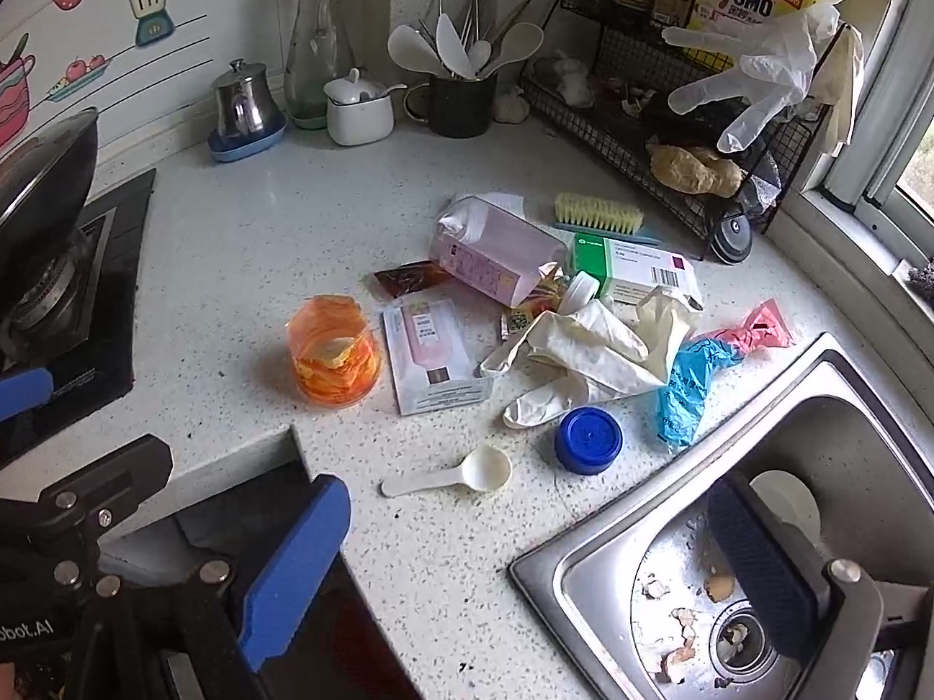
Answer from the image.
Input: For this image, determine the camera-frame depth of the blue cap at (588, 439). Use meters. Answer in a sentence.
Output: Along the camera's viewing axis, the blue cap at (588, 439) is 0.284 meters out.
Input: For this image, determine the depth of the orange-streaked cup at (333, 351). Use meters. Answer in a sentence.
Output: Along the camera's viewing axis, the orange-streaked cup at (333, 351) is 0.250 meters out.
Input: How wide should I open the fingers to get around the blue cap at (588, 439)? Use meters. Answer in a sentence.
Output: The width across the blue cap at (588, 439) works out to 0.045 meters.
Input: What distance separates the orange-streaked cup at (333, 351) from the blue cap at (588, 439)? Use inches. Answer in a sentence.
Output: The Euclidean distance from the orange-streaked cup at (333, 351) to the blue cap at (588, 439) measures 6.8 inches.
